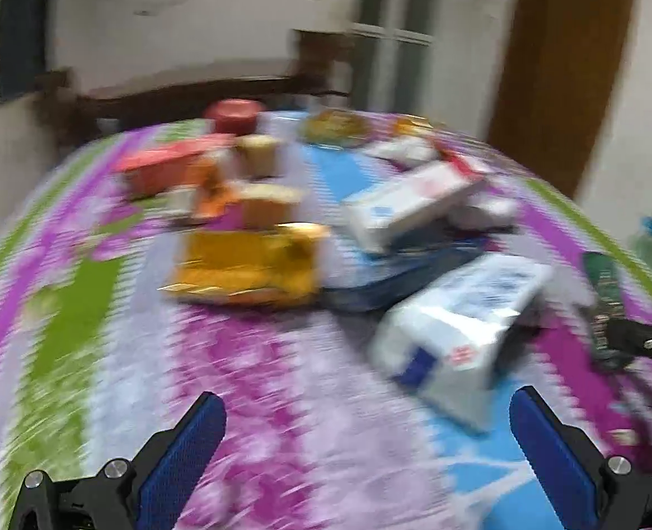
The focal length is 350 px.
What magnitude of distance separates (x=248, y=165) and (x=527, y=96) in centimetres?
227.6

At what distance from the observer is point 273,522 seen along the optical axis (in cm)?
10.8

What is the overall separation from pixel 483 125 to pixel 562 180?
67.4 centimetres

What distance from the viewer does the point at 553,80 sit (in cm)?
155.6

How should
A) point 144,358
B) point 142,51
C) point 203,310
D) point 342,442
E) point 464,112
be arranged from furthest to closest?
point 464,112, point 142,51, point 203,310, point 144,358, point 342,442

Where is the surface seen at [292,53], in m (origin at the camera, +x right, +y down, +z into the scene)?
(-0.273, -1.455, 2.036)

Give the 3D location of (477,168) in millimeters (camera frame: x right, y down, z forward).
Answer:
(130, -88, 273)

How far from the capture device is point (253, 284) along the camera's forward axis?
0.654ft

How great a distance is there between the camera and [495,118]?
1.957m

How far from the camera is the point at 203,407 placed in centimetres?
9.3

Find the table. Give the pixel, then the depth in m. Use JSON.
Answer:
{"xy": [309, 489], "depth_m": 0.122}

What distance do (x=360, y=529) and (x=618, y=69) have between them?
1850 mm

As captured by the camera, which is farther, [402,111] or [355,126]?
[402,111]

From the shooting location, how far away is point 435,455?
133mm

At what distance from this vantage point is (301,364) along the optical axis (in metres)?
0.177

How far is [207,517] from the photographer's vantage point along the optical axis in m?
0.107

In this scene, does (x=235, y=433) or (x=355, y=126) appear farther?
(x=355, y=126)

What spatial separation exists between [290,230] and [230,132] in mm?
281
